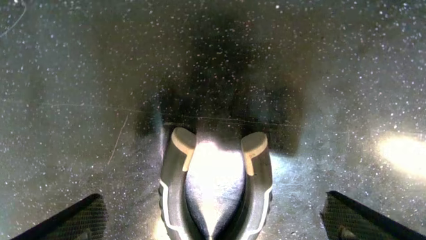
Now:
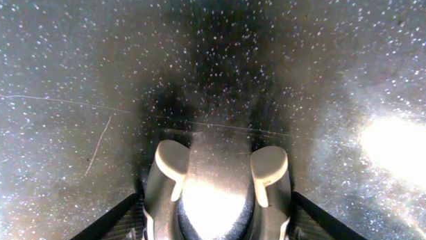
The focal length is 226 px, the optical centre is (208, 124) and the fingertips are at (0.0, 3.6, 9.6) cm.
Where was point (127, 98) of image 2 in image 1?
[139, 101]
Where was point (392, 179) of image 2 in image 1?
[344, 154]
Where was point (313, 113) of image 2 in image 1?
[275, 104]
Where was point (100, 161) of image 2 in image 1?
[119, 151]
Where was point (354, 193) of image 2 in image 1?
[317, 167]
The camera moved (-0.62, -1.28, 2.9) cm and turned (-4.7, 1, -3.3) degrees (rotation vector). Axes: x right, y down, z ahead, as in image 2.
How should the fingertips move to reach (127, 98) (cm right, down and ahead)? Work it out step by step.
In image 1: (139, 101)
Lens distortion: small
Corrected for the turn = (139, 101) rotated by (4.7, -1, 3.3) degrees = (136, 78)
Shift in y = 78 − 98 = -20 px
Pixels from centre = 78 − 124 = -46 px
Depth = (focal length × move down − pixels from centre × move ahead) ÷ shift = (226 × (-1.28) − (-46) × 2.9) ÷ (-20) = (-289.28 − (-133.4)) ÷ (-20) = -155.88 ÷ (-20) = 7.8 cm
Right of the camera = (x − centre x) × depth ÷ focal length = (127 − 208) × 7.8 ÷ 226 = -2.8 cm
Down from the camera = (y − centre y) × depth ÷ focal length = (98 − 124) × 7.8 ÷ 226 = -0.9 cm
From the fingertips = (right, down, depth) − fingertips = (-2.8, -0.9, 7.8) − (0.0, 3.6, 9.6) = (-2.8, -4.5, -1.8) cm
Would closing now pinch that exact spot? no
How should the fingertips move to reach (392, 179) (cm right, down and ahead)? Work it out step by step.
In image 1: (344, 154)
Lens distortion: small
Corrected for the turn = (344, 154) rotated by (4.7, -1, 3.3) degrees = (336, 143)
Shift in x = 336 − 392 = -56 px
Pixels from centre = 336 − 208 = 128 px
Depth = (focal length × move right − pixels from centre × move ahead) ÷ shift = (226 × (-0.62) − 128 × 2.9) ÷ (-56) = (-140.12 − 371.2) ÷ (-56) = -511.32 ÷ (-56) = 9.1 cm
Right of the camera = (x − centre x) × depth ÷ focal length = (392 − 208) × 9.1 ÷ 226 = 7.4 cm
Down from the camera = (y − centre y) × depth ÷ focal length = (179 − 124) × 9.1 ÷ 226 = 2.2 cm
From the fingertips = (right, down, depth) − fingertips = (7.4, 2.2, 9.1) − (0.0, 3.6, 9.6) = (7.4, -1.4, -0.5) cm
Would closing now pinch that exact spot? no
